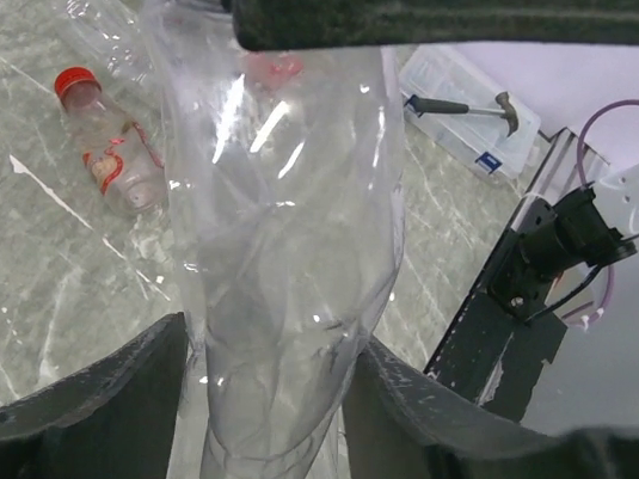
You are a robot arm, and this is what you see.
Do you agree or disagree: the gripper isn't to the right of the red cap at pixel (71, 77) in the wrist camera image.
disagree
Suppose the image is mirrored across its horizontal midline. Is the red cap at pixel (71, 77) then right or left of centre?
left
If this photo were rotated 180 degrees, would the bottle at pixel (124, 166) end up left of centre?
no
